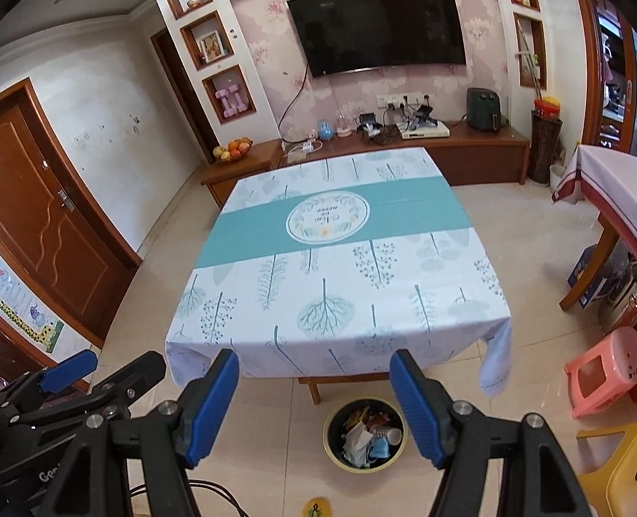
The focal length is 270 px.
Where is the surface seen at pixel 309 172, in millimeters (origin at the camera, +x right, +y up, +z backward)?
(-29, 279, -847)

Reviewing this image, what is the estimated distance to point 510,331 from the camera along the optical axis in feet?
1.200

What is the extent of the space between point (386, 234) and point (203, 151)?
345.1 cm

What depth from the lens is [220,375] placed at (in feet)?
0.297

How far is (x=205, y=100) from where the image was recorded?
1.569 m

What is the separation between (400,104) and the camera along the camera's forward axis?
5.451 feet

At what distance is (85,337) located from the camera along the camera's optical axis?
1.355 metres

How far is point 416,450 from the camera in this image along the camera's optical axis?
73.0cm

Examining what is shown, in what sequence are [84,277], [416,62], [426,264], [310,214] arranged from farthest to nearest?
[84,277] → [416,62] → [310,214] → [426,264]

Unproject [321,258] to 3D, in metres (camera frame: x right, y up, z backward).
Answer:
(0.006, 0.000, -0.551)

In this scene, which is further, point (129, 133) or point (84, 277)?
point (129, 133)

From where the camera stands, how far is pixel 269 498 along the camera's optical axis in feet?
2.302

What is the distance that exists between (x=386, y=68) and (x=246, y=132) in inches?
43.06

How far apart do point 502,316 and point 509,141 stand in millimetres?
1694

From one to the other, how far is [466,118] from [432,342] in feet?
6.381

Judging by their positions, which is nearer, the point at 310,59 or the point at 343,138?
the point at 310,59

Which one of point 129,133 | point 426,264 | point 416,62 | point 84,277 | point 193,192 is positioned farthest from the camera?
point 193,192

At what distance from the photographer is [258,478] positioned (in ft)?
2.515

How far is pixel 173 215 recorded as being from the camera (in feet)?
8.349

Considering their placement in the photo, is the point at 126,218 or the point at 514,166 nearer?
the point at 514,166

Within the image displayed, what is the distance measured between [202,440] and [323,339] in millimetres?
372

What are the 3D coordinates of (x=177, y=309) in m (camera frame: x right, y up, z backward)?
(-0.322, -0.112, -0.553)

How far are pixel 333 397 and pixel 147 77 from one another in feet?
11.658
